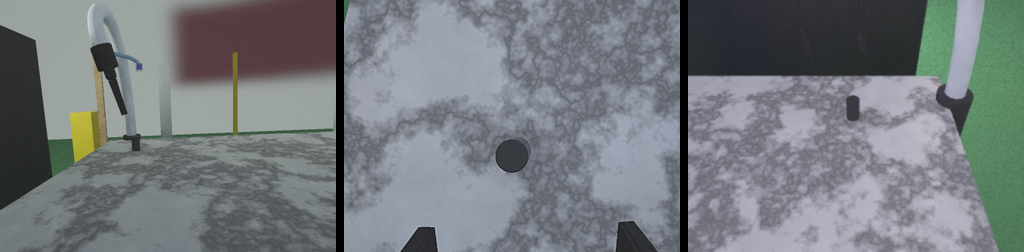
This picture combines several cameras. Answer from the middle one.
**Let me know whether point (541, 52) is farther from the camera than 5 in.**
yes

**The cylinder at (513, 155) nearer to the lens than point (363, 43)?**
yes

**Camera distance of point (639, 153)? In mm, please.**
278

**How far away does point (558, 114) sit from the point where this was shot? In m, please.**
0.290

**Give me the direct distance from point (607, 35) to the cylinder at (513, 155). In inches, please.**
6.8

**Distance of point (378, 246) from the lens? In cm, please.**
31.7

